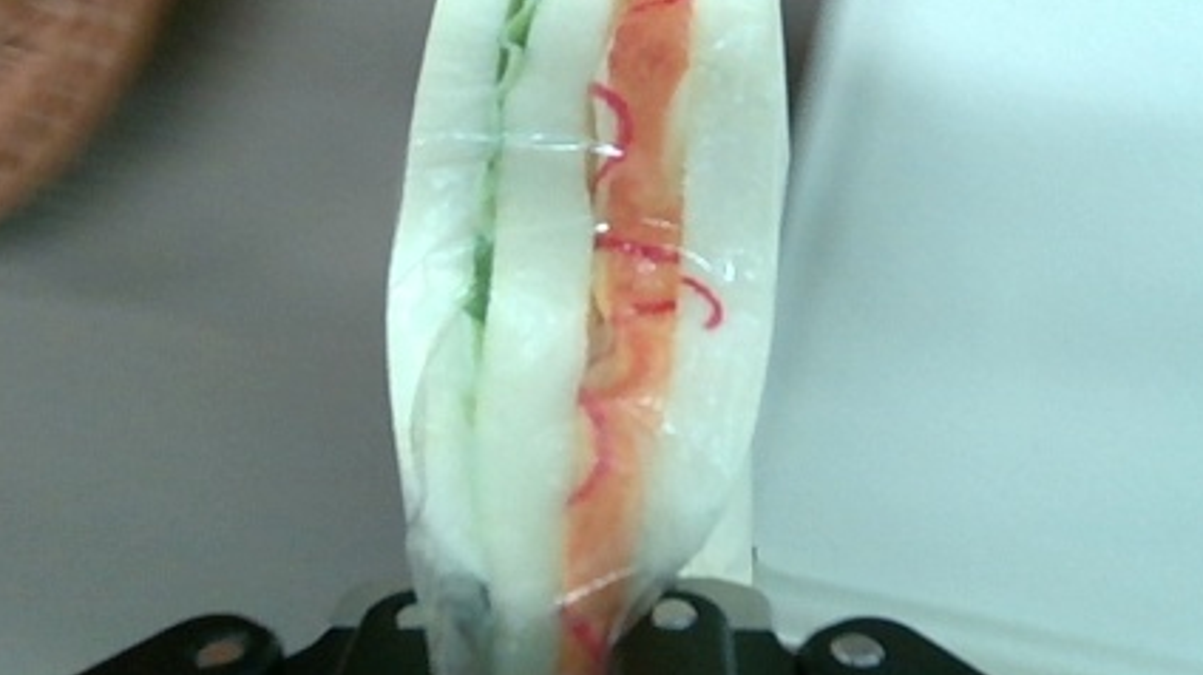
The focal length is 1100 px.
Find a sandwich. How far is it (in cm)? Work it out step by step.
Position in the image: (588, 304)
Endpoints: (386, 298), (771, 332)
Span in the image = sqrt((771 - 386)^2 + (332 - 298)^2) = 386 px
Physical span: about 4.6 cm
Distance = focal length * physical span / span in the image = 1100 * 4.6 / 386 = 13.1 cm
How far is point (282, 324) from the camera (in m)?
0.36
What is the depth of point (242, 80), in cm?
33.2
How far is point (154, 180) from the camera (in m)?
0.34
